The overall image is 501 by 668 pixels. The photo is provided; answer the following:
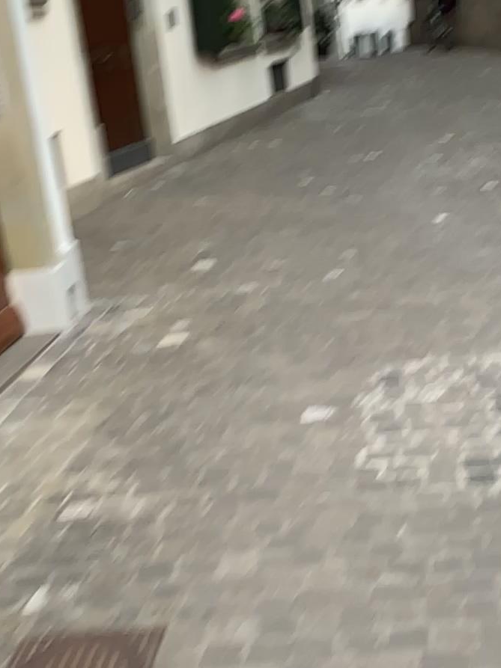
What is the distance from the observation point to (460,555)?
10.1 feet

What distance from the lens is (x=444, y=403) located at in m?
4.17

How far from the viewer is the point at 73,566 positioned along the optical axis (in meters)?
3.33

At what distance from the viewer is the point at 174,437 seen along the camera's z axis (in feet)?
13.6

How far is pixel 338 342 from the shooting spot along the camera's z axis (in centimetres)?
496

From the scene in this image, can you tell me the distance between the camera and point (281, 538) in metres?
3.32

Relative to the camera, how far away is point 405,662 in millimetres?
2660

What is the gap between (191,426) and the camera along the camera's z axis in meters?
4.24
